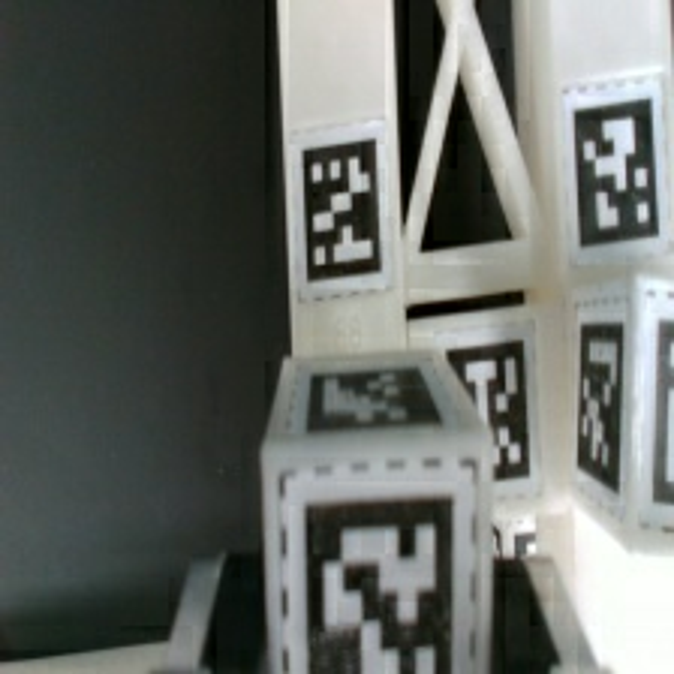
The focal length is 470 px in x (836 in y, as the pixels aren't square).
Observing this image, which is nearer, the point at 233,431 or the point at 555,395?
the point at 555,395

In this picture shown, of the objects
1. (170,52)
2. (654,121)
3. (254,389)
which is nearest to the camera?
(654,121)

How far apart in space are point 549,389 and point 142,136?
0.17 metres

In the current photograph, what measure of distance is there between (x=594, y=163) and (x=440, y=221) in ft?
0.28

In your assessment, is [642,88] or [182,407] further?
[182,407]

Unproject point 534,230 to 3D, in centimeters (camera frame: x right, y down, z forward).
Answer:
(5.3, -1.6, 13.2)

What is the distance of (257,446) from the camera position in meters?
0.25

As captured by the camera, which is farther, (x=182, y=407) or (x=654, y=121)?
(x=182, y=407)

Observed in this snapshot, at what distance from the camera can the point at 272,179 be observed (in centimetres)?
20.5

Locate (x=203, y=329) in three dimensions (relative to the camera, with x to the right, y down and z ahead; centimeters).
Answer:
(-6.7, -0.1, 22.8)

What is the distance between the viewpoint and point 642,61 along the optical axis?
125mm

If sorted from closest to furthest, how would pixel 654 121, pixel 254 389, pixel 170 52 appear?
1. pixel 654 121
2. pixel 170 52
3. pixel 254 389

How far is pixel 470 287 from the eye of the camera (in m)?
0.13

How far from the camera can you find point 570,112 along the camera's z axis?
128 mm

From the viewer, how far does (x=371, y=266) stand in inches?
5.05

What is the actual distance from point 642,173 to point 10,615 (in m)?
0.35

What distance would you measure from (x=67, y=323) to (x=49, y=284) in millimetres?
13

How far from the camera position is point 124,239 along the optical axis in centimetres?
21.4

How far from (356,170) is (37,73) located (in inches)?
5.70

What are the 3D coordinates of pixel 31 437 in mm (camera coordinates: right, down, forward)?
(-162, 31, 248)

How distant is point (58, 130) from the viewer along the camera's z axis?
0.651 ft

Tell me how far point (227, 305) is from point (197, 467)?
0.202 ft

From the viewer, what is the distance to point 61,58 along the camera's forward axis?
0.19 metres
